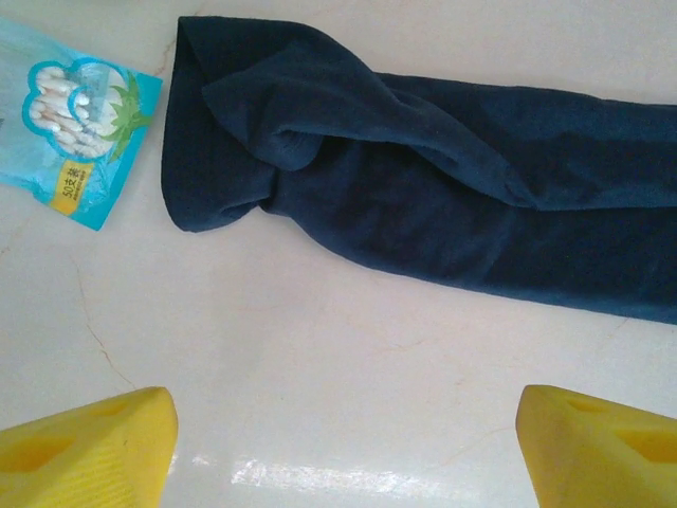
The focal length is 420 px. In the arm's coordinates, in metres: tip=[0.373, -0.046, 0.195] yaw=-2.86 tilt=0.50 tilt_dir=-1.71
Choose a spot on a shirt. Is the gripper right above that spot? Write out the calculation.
Shirt: at (423, 191)
Going straight down, the gripper lands at: (286, 310)
Gap right in the image ≈ 0.086 m
Gap up in the image ≈ 0.074 m
Image right, in the arm's axes = (cos(yaw), sin(yaw)) = (cos(-2.86), sin(-2.86)) = (-0.961, -0.278)
Image up, in the arm's axes = (-sin(yaw), cos(yaw)) = (0.278, -0.961)
Move = gap right * image right + gap up * image up = 0.086 * (-0.961, -0.278) + 0.074 * (0.278, -0.961) = (-0.062, -0.095) m
New position = tip + move = (0.373, -0.046) + (-0.062, -0.095) = (0.311, -0.141) m
Length of the move = sqrt((-0.062)^2 + (-0.095)^2) = 0.113 m
Lined up (within 0.02 m)? 0.113 >= 0.02, so no
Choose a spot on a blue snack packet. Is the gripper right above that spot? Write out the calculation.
Blue snack packet: at (74, 116)
Going straight down, the gripper lands at: (286, 310)
Gap right in the image ≈ -0.116 m
Gap up in the image ≈ 0.112 m
Image right, in the arm's axes = (cos(yaw), sin(yaw)) = (cos(-2.86), sin(-2.86)) = (-0.961, -0.278)
Image up, in the arm's axes = (-sin(yaw), cos(yaw)) = (0.278, -0.961)
Move = gap right * image right + gap up * image up = -0.116 * (-0.961, -0.278) + 0.112 * (0.278, -0.961) = (0.143, -0.075) m
New position = tip + move = (0.373, -0.046) + (0.143, -0.075) = (0.516, -0.121) m
Length of the move = sqrt(0.143^2 + (-0.075)^2) = 0.161 m
Lined up (within 0.02 m)? 0.161 >= 0.02, so no
